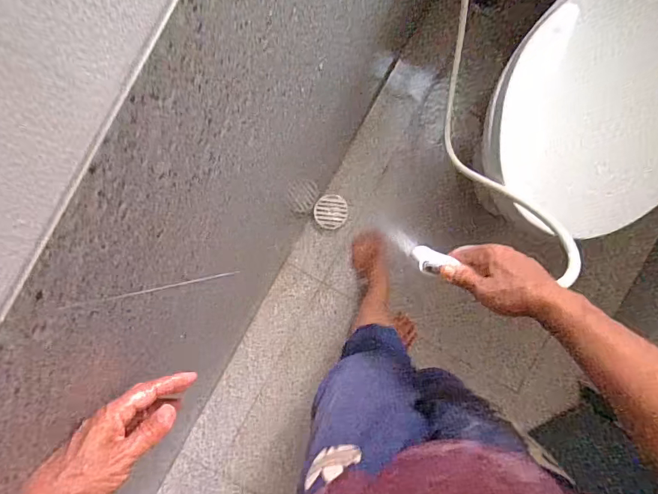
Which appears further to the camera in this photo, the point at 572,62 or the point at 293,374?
the point at 293,374

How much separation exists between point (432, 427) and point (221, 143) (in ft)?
1.225

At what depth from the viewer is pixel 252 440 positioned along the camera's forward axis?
3.501 ft

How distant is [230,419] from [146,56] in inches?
39.87

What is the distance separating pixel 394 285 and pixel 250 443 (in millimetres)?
529

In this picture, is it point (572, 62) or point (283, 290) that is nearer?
point (572, 62)

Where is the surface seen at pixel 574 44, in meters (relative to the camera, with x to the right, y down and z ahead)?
(0.404, -0.333, 0.708)

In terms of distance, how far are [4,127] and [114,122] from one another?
0.201 ft

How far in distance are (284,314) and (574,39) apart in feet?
2.661

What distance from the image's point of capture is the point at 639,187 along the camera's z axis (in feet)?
2.424

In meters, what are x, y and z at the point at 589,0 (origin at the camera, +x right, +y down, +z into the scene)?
(0.407, -0.385, 0.674)

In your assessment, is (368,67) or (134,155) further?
(368,67)

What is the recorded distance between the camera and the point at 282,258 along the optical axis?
1066mm

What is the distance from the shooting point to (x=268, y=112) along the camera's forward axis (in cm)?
41.0

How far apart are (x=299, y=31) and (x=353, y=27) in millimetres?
126

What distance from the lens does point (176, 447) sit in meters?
1.056

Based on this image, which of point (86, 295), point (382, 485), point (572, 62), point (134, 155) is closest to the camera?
point (134, 155)

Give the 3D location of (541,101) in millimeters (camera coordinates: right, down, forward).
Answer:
(362, -249, 736)

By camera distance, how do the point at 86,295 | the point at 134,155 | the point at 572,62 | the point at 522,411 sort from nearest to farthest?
the point at 134,155
the point at 86,295
the point at 572,62
the point at 522,411

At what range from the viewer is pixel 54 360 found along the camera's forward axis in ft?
0.892

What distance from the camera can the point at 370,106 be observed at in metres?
1.065

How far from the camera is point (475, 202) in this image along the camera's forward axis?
1.022 meters

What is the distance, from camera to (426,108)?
105.8cm
